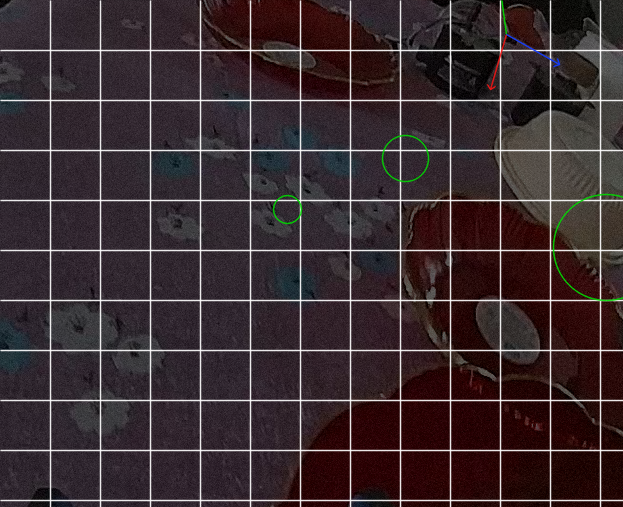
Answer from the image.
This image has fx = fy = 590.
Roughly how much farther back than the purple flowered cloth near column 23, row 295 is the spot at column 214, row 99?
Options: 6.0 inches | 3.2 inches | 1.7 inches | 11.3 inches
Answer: 6.0 inches
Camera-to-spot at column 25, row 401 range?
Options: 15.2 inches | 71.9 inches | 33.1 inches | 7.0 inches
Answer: 7.0 inches
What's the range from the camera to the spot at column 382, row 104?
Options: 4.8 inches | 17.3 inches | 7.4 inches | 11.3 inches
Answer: 17.3 inches
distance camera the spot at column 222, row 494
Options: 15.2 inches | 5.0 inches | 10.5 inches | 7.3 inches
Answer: 7.3 inches
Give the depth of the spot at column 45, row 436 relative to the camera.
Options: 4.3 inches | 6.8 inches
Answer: 6.8 inches
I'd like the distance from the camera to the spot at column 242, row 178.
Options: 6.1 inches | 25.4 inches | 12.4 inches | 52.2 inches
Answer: 12.4 inches
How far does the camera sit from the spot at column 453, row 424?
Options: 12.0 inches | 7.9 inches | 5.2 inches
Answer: 7.9 inches
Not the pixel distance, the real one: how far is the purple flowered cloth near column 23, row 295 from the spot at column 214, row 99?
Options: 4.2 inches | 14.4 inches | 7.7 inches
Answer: 7.7 inches
